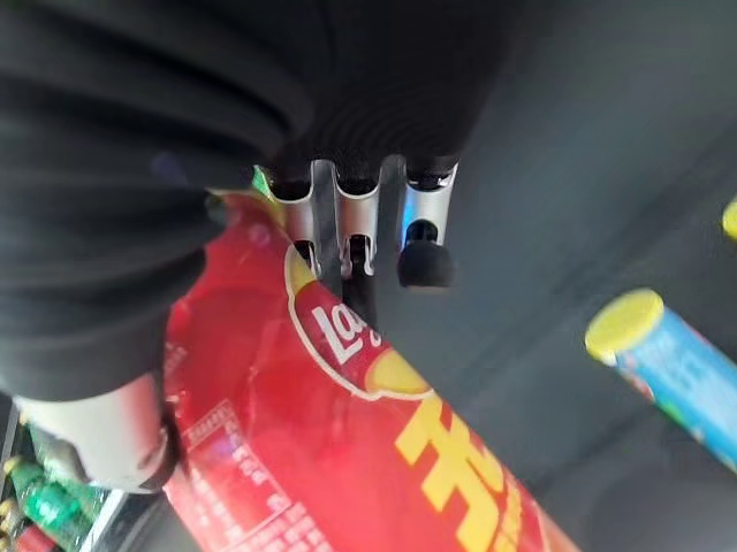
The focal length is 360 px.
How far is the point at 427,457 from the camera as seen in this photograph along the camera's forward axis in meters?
0.08

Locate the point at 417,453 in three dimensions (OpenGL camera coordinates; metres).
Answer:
(0.015, -0.037, -0.084)

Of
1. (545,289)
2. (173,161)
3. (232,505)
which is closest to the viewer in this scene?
(173,161)

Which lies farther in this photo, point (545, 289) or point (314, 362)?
point (545, 289)

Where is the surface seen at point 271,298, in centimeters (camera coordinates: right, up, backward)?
(-2.1, -0.1, -9.4)

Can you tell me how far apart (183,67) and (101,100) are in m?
0.01

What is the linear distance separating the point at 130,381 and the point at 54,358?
0.01 metres

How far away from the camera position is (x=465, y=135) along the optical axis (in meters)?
0.09

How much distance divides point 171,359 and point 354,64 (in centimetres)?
7.5

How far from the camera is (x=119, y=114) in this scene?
0.05 metres

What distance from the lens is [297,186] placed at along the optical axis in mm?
126

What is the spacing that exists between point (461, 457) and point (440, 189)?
0.264ft

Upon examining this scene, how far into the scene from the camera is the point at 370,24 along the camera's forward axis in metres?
0.05

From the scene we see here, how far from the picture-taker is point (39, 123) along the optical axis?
45 mm

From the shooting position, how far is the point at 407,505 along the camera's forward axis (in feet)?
0.26

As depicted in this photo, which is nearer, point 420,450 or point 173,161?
point 173,161

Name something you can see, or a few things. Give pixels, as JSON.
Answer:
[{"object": "blue can", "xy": [674, 358]}]

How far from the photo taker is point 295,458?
77 millimetres
